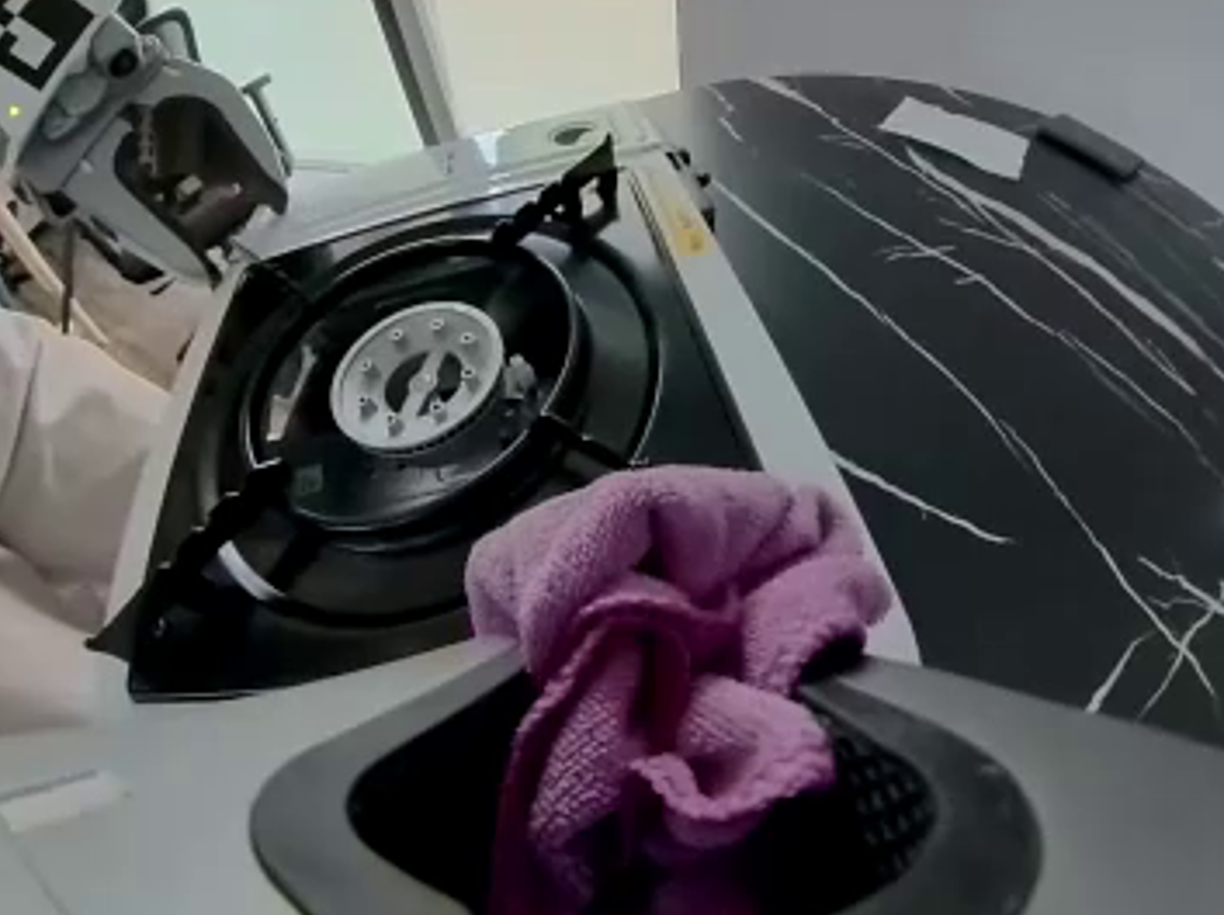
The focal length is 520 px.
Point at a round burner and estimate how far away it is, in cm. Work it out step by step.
Location: (417, 372)
Edges: (335, 419), (502, 333)
Span in pixels = √((502 - 335)² + (419 - 333)²) = 188 px
Real span ≈ 7.0 cm
Distance = focal length × real span / span in pixels = 520 × 7.0 / 188 = 19.4 cm
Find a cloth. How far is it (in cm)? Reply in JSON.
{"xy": [653, 622], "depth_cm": 8.4}
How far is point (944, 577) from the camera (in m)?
0.196
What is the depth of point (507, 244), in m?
0.207
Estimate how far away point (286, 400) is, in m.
0.182
